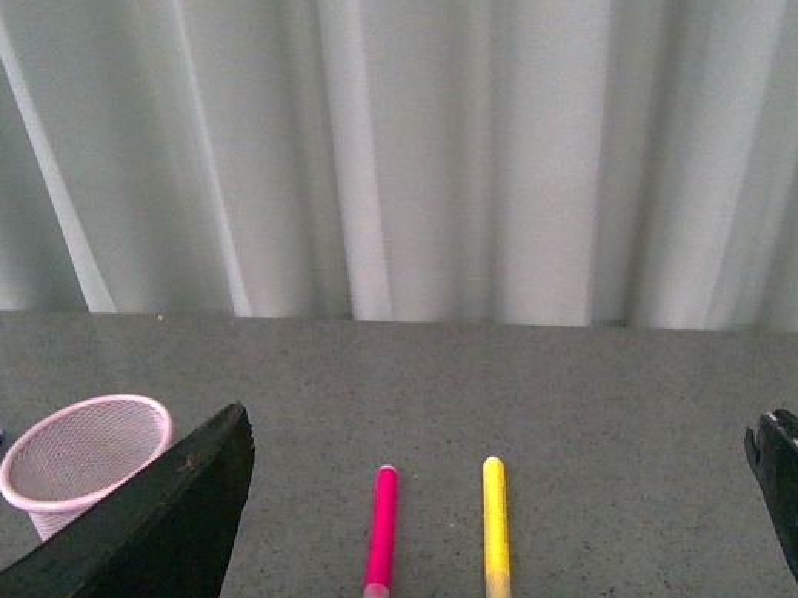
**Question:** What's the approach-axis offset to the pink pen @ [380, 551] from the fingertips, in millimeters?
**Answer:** 176

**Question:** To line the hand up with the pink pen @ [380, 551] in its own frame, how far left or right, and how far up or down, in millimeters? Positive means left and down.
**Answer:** 49, 269

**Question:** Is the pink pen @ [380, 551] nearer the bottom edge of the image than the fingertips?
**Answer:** yes

